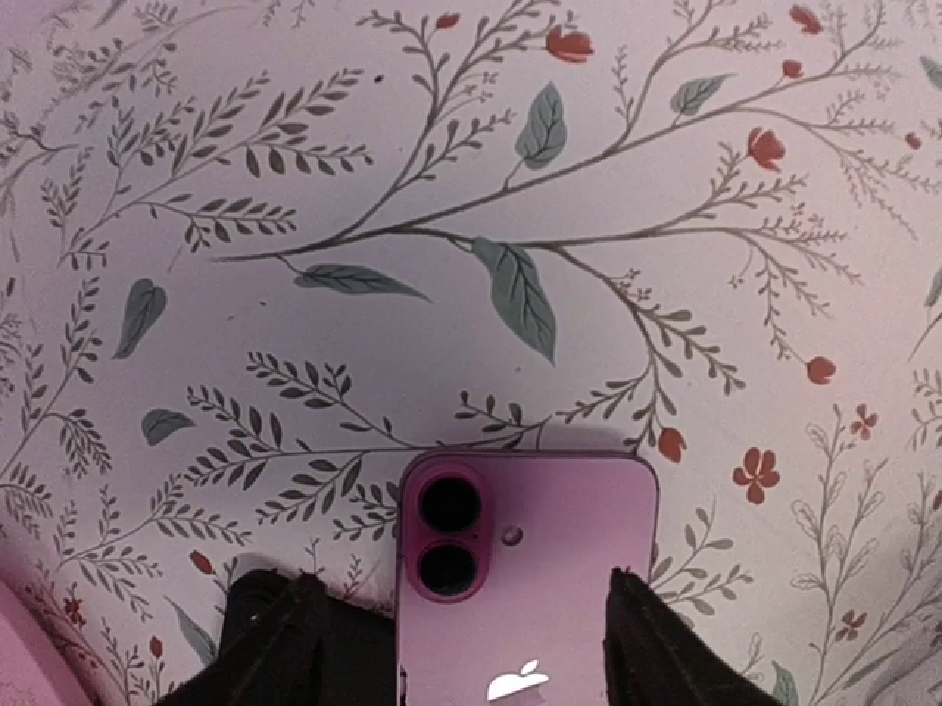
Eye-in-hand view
What is the Euclidean distance from the gripper fingertips to the pink phone in centimetres? Round it.
Around 4 centimeters.
